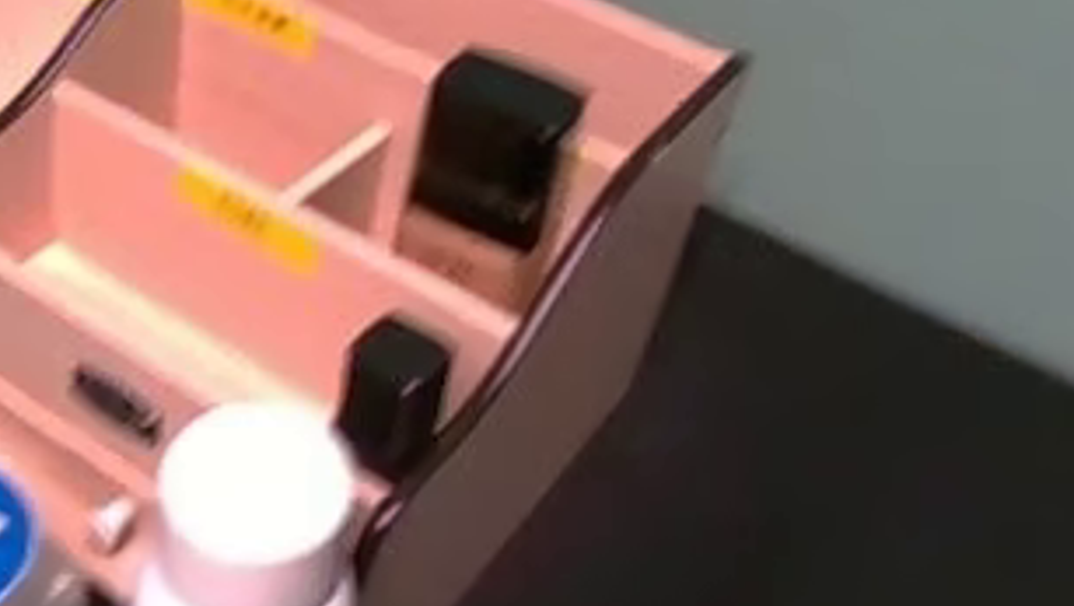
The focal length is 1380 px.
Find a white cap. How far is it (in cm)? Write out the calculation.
Position in the image: (257, 481)
Opposite edges: (162, 514), (351, 514)
Span in pixels = 351 − 162 = 189 px
True span ≈ 3.4 cm
Depth = focal length × true span ÷ span in pixels = 1380 × 3.4 ÷ 189 = 24.8 cm
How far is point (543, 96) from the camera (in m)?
0.354
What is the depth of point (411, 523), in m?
0.324
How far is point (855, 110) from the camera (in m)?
0.543
